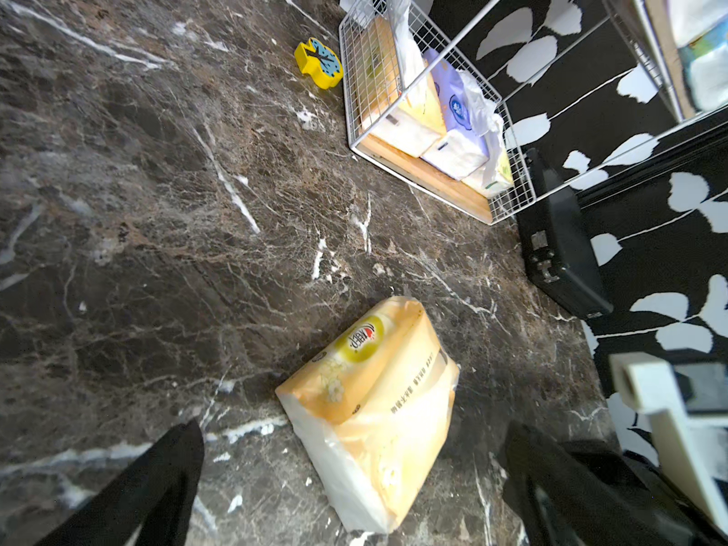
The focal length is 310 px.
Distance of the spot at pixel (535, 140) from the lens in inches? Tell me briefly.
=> I'd estimate 26.5 in.
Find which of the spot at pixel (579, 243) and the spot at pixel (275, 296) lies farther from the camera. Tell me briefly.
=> The spot at pixel (579, 243) is farther.
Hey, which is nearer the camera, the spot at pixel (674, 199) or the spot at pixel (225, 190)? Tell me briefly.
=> The spot at pixel (225, 190) is nearer the lens.
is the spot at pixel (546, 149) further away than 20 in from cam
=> yes
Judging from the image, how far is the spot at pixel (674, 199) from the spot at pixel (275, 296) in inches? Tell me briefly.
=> The distance is about 36.1 in.
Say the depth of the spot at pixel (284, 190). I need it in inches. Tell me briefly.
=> It's roughly 10.1 in from the lens.
